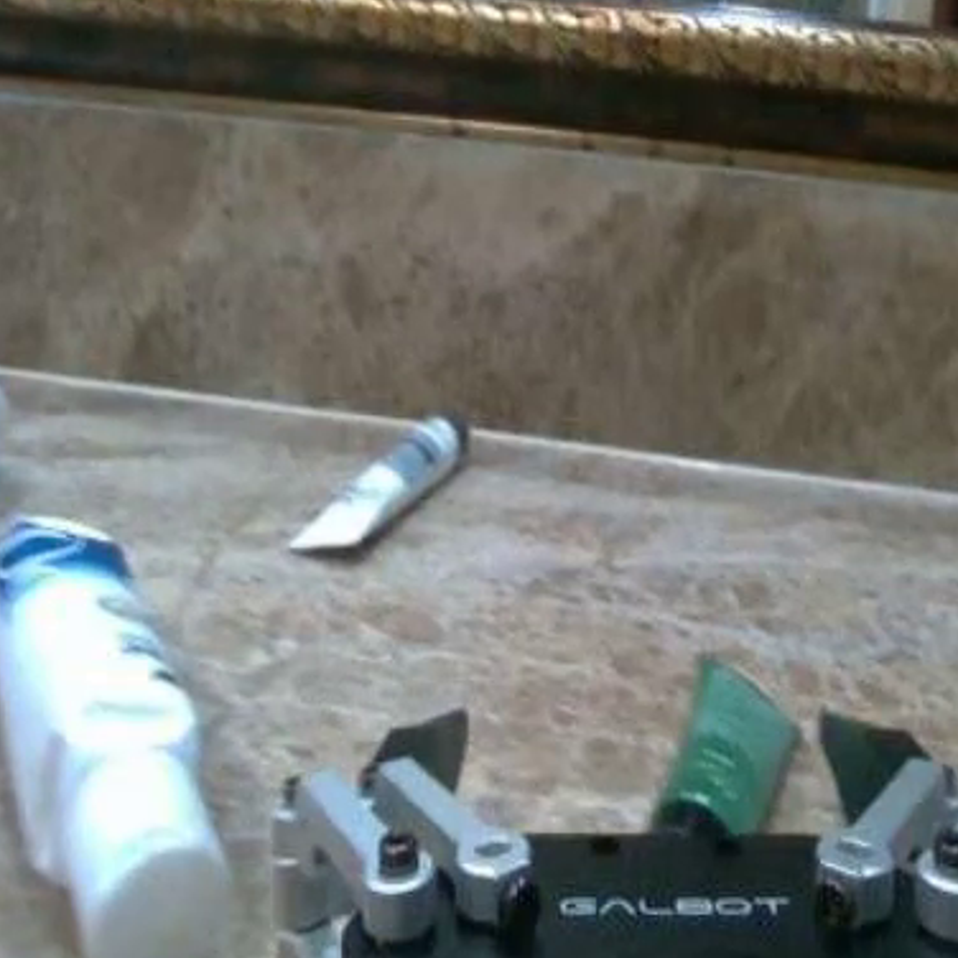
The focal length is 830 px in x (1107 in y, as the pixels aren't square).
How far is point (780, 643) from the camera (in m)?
0.32
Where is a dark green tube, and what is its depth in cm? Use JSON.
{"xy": [729, 742], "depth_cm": 23.3}
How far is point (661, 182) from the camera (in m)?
0.44
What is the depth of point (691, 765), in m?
0.23
